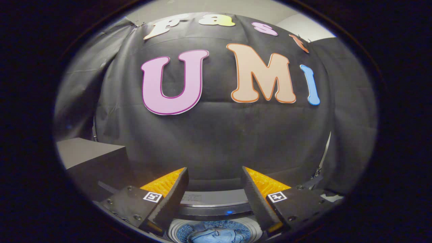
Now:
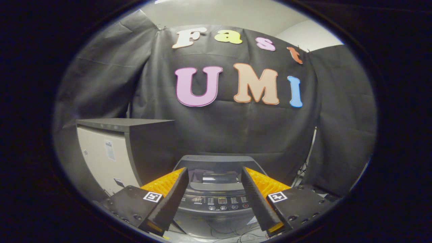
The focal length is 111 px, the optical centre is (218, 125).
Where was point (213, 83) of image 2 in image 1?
[194, 75]
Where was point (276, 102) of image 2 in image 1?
[293, 99]
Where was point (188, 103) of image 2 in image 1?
[159, 111]
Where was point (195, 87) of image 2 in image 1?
[167, 85]
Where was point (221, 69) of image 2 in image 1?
[207, 52]
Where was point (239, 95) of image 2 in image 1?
[239, 90]
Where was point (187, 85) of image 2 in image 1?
[156, 83]
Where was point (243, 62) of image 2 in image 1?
[240, 43]
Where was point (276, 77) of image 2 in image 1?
[288, 64]
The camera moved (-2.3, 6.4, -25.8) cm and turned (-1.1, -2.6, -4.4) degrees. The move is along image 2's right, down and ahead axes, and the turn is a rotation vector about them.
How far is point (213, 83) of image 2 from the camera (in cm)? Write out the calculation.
In image 1: (194, 75)
Lens distortion: too large to triangulate
Depth ≈ 61.8 cm
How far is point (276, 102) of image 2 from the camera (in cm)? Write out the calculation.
In image 1: (293, 99)
Lens distortion: too large to triangulate
Depth ≈ 63.5 cm
